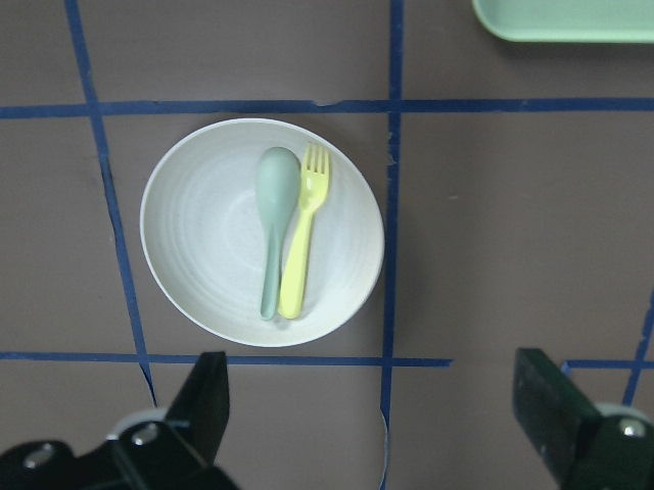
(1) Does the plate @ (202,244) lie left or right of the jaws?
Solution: Pretty sure it's left.
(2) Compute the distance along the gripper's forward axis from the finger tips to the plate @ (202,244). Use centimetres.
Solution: Roughly 25.4 centimetres ahead of the tips.
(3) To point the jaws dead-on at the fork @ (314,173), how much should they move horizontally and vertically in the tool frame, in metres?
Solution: It's 0.034 metres to the left and 0.047 metres up in the gripper's frame.
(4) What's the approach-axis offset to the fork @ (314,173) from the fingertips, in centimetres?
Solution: 23.4 centimetres ahead.
